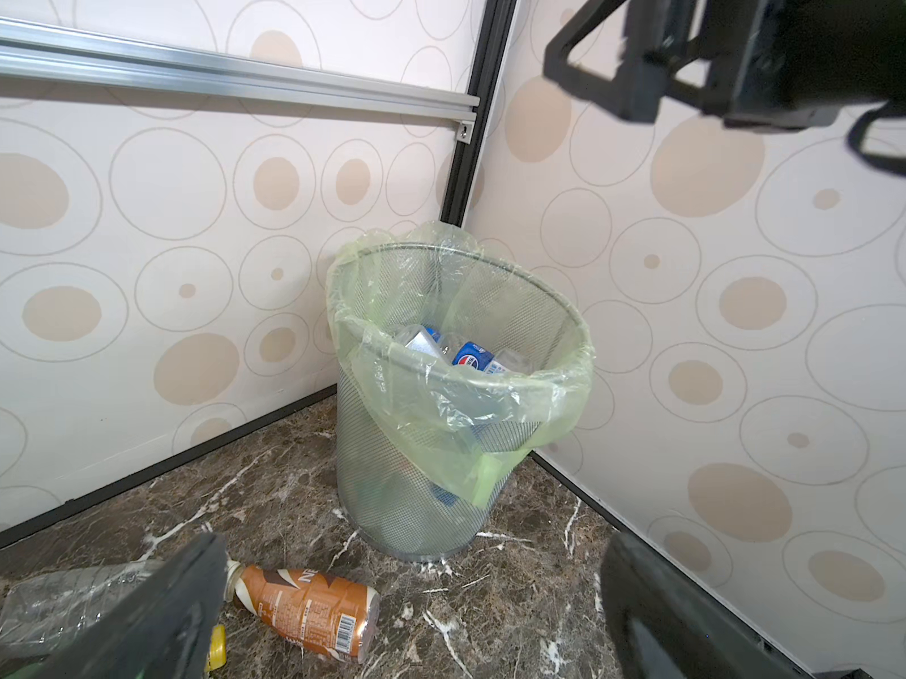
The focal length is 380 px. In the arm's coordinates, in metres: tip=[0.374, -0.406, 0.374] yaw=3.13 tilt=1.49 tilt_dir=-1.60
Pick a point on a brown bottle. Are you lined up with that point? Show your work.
Brown bottle: at (321, 609)
Spot straight below the gripper: below the image
Error right in the image ≈ -0.027 m
Error up in the image ≈ 0.123 m
Image right, in the arm's axes = (cos(yaw), sin(yaw)) = (cos(3.13), sin(3.13)) = (-1.000, 0.012)
Image up, in the arm's axes = (-sin(yaw), cos(yaw)) = (-0.012, -1.000)
Move = error right × image right + error up × image up = -0.027 × (-1.000, 0.012) + 0.123 × (-0.012, -1.000) = (0.026, -0.123) m
Target = tip + move = (0.374, -0.406) + (0.026, -0.123) = (0.400, -0.529) m
Distance to move = √(0.026² + (-0.123)²) = 0.126 m
Lined up (within 0.02 m)? 0.126 ≥ 0.02, so no
